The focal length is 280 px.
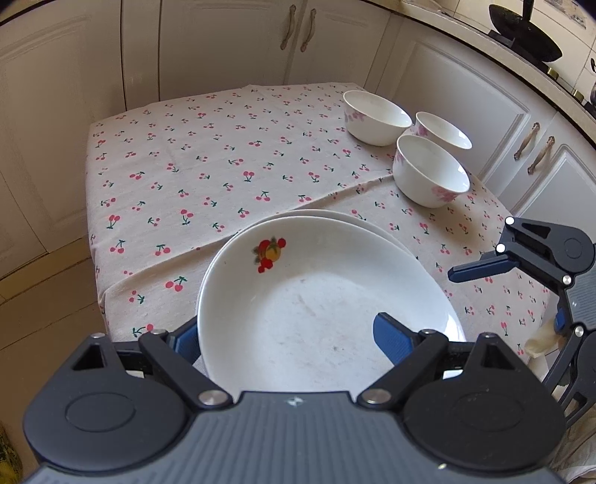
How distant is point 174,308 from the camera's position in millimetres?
194

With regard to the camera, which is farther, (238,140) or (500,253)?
(238,140)

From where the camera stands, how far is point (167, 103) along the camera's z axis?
36.0 centimetres

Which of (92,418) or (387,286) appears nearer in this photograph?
(92,418)

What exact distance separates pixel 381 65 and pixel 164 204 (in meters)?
0.971

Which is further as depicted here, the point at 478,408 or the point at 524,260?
the point at 524,260

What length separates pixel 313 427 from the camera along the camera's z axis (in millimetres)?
47

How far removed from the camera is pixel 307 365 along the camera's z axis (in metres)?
0.144

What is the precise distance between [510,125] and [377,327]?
82.6 cm

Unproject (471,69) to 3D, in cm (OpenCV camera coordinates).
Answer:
(53.3, -54.6, 57.5)

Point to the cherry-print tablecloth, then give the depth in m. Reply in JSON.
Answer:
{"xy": [208, 164], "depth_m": 0.294}

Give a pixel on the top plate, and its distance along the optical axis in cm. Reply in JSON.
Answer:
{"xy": [317, 298], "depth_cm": 16.7}

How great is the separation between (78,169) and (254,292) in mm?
687

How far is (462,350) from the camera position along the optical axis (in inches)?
3.41

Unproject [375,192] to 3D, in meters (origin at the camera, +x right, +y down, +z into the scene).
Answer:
(0.096, -0.069, 0.319)

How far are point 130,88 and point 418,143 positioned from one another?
1.993ft

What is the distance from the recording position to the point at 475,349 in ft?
0.254

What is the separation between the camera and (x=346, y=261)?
18.1 cm

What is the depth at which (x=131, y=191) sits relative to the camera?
0.250m
